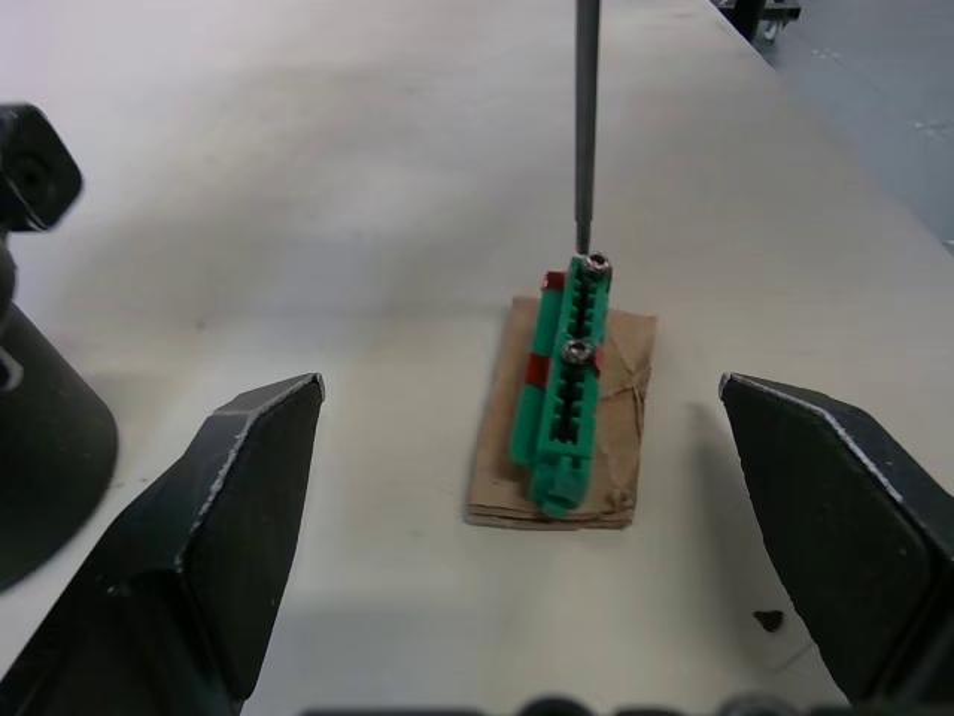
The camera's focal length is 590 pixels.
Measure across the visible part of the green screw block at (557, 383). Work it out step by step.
Actual span ≈ 1.4 cm
Opposite edges: (524, 380), (598, 388)
Span in the image = √((598 − 524)² + (388 − 380)²) = 74 px
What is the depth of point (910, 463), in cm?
6.6
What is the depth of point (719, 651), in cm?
8.3
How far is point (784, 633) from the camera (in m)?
0.084
